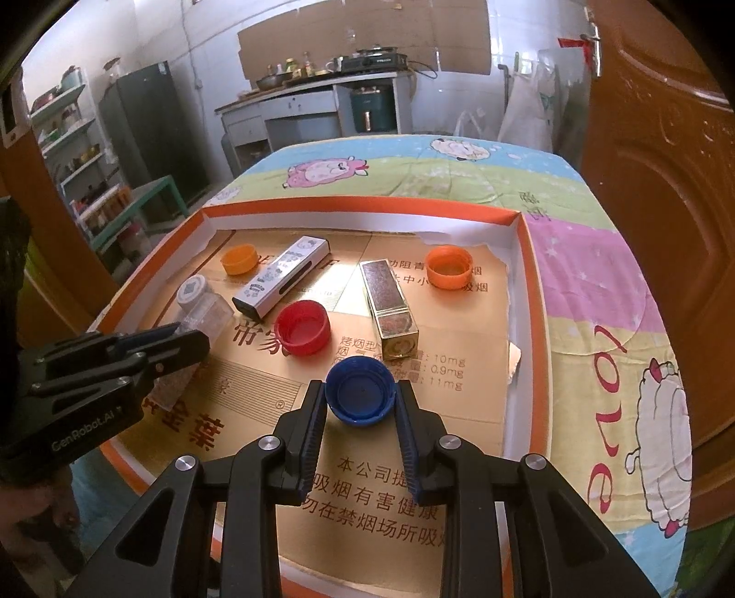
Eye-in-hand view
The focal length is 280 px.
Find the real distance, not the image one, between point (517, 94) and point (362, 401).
The distance is about 143.2 centimeters.
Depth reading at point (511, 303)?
The camera is 15.2 centimeters from point (511, 303).
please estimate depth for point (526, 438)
9.5 centimeters.
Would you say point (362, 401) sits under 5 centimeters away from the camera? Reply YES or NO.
NO
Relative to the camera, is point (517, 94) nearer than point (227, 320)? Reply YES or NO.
NO
